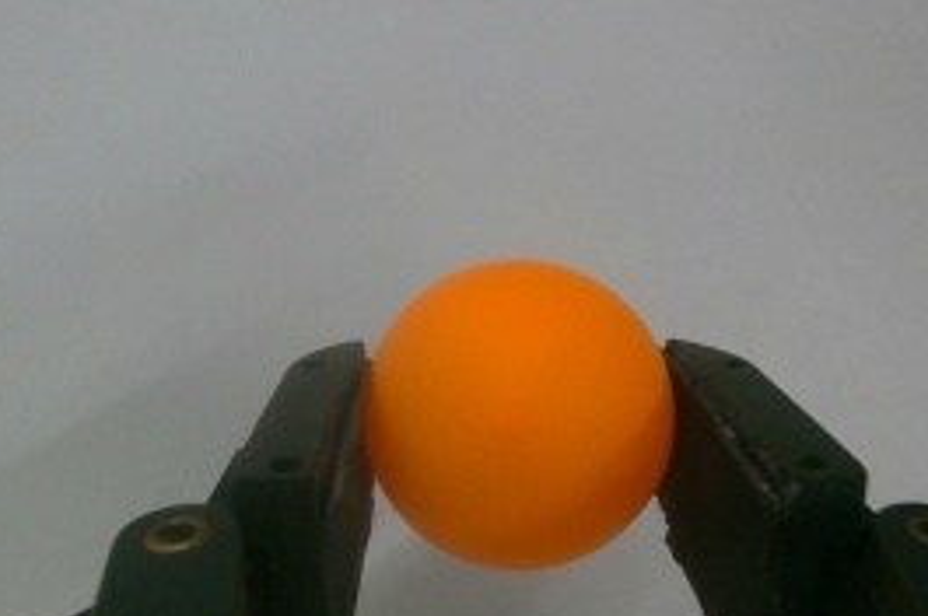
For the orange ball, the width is 3.3 cm.
